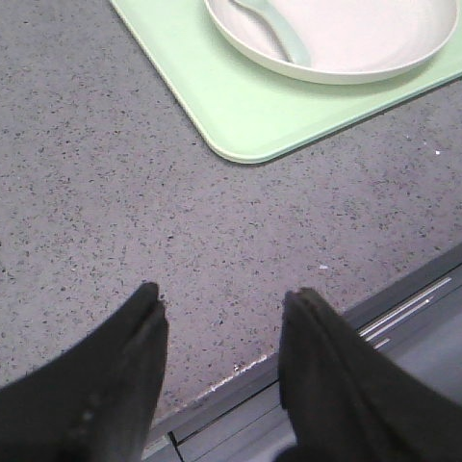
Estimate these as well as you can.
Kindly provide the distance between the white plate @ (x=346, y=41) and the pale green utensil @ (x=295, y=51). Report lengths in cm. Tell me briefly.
Estimated: 5.5 centimeters.
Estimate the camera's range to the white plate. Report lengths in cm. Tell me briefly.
About 41.8 centimeters.
